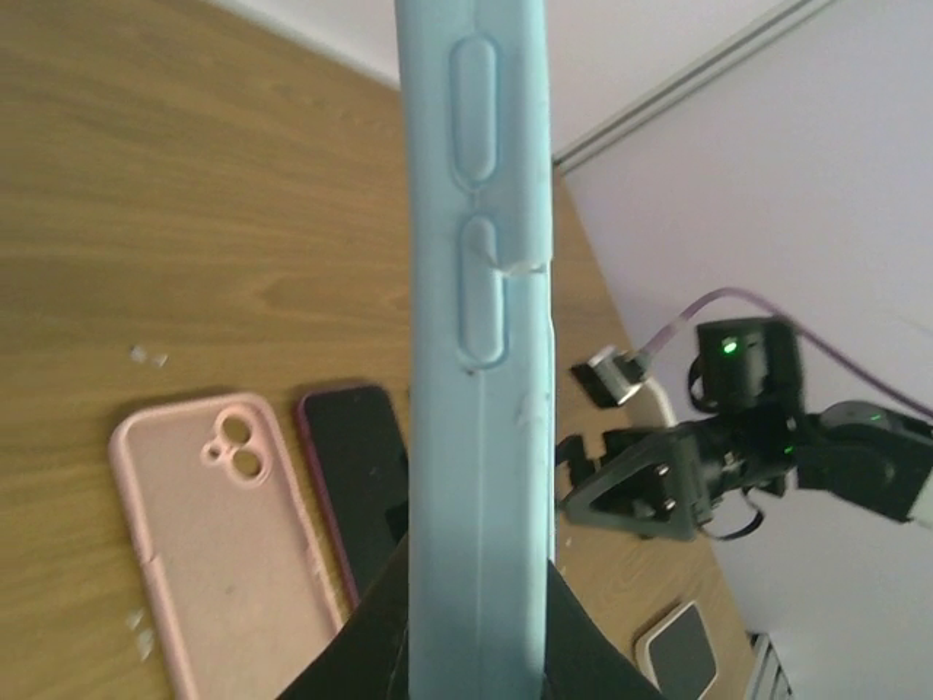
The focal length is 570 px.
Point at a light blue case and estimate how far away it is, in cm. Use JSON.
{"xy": [474, 57], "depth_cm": 5.3}
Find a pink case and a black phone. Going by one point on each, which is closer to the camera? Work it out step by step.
Pink case: pixel (241, 594), depth: about 25.6 cm
Black phone: pixel (347, 426), depth: about 33.2 cm
Comparison: 25.6 < 33.2
Answer: pink case
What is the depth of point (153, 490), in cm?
24.4
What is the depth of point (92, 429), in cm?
23.8
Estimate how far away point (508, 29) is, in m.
0.053
